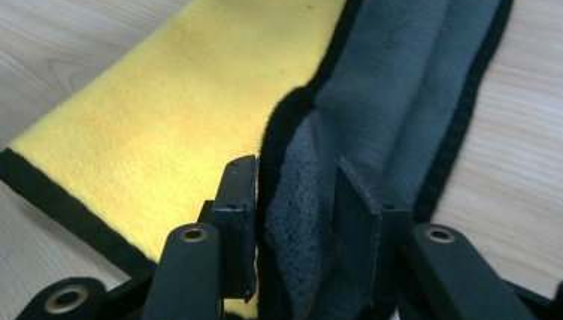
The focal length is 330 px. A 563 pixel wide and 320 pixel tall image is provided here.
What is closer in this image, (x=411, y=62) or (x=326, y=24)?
(x=411, y=62)

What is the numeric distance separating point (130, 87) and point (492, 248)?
18.9 cm

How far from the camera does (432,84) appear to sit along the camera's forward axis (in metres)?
0.173

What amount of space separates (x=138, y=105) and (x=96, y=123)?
0.023 metres

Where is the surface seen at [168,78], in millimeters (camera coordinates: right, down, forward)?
(-65, -47, 184)

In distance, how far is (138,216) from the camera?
140 millimetres

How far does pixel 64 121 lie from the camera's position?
0.158m

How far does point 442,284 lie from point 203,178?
0.375 feet

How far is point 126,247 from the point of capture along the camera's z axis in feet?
0.412

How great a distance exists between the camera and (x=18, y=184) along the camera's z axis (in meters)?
0.136

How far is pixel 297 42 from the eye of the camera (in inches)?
7.79

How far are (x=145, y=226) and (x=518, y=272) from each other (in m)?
0.147

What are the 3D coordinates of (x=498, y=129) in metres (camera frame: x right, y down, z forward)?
(0.105, -0.015, 0.160)

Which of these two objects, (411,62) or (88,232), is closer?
(88,232)

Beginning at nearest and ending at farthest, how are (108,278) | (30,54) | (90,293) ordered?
(90,293)
(108,278)
(30,54)

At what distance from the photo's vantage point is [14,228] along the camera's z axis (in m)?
0.150

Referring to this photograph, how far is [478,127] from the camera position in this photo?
6.36 inches

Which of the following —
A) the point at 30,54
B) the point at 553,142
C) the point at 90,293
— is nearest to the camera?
the point at 90,293

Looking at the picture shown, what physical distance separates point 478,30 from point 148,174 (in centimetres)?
20.0

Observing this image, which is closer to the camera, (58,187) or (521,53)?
(58,187)

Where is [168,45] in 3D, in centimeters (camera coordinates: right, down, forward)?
(-7.0, -7.0, 19.7)

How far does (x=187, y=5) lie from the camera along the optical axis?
0.709 feet

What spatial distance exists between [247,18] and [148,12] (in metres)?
0.084
